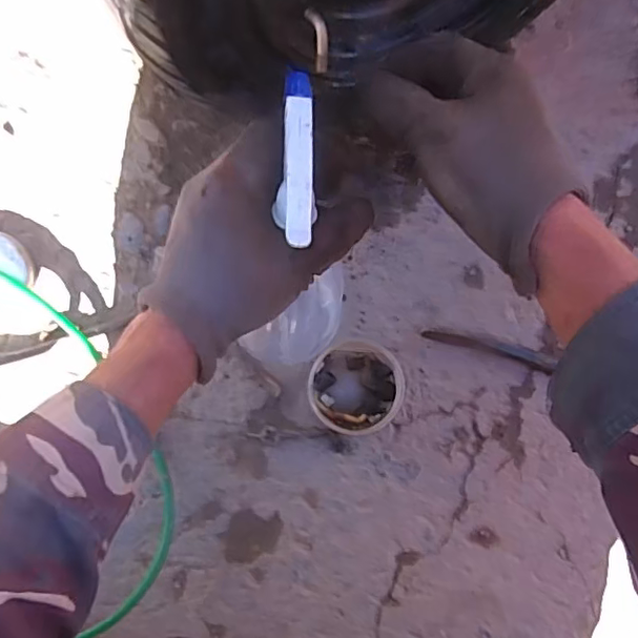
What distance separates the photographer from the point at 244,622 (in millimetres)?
535

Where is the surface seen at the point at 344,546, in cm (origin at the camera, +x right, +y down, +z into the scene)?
(2.4, 21.7, 54.2)

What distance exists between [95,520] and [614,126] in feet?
1.921

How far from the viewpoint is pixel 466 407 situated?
0.561 meters

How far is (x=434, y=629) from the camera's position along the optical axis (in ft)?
1.757

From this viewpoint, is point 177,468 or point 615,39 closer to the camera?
point 177,468

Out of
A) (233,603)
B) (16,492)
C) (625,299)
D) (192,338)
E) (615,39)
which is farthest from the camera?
(615,39)

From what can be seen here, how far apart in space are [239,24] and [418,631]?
51.4 centimetres

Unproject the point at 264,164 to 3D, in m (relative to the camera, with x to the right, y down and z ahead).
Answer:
(-0.029, -0.084, 0.344)

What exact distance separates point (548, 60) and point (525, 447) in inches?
14.97

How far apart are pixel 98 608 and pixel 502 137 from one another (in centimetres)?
50.7

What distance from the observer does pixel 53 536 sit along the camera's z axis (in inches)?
11.57

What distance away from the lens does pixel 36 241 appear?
571 millimetres

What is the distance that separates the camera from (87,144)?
57.7 centimetres

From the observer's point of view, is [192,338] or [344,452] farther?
[344,452]

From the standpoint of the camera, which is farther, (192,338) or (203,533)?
(203,533)

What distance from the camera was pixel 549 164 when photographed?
281 millimetres

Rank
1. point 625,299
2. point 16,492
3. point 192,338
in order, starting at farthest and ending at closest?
point 192,338, point 16,492, point 625,299

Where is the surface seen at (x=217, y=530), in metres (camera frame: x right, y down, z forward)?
(-0.096, 0.200, 0.544)

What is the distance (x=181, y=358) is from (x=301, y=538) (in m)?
0.290

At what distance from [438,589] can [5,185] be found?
21.70 inches

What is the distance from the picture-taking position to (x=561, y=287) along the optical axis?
0.284 metres

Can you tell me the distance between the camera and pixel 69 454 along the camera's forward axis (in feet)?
0.984
